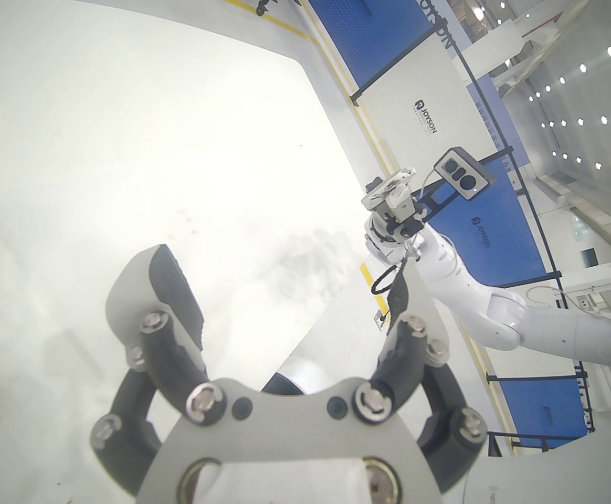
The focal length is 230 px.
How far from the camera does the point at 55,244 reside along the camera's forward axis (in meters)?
0.202

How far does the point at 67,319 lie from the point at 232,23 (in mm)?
2295

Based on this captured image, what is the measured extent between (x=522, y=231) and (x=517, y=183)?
56.1 centimetres

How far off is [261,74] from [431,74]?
9.066 feet

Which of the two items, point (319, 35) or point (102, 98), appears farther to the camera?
point (319, 35)

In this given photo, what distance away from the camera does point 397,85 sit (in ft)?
8.287

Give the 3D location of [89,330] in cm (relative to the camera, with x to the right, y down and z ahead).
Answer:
(-19.5, 7.4, 20.4)

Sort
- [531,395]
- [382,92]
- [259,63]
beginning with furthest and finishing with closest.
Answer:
[531,395] > [382,92] > [259,63]

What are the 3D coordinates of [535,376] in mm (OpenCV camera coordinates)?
(3348, 1755, 2904)

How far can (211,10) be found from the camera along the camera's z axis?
1502 millimetres

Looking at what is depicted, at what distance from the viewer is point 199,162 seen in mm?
337

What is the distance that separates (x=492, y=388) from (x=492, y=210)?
285.4cm

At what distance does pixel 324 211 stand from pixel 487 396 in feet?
14.242

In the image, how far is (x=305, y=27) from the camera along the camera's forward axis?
8.616ft

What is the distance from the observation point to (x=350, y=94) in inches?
113.76

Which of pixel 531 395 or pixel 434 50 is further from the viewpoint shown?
pixel 531 395

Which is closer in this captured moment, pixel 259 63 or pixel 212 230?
pixel 212 230

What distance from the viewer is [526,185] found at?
7.720 feet

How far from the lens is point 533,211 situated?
226.4 cm

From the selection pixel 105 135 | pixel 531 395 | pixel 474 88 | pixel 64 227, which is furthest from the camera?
pixel 531 395

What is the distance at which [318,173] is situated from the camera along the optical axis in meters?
0.564

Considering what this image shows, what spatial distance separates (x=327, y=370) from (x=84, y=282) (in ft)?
4.193

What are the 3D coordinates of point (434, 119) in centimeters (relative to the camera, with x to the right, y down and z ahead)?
(152.8, -147.6, 245.6)
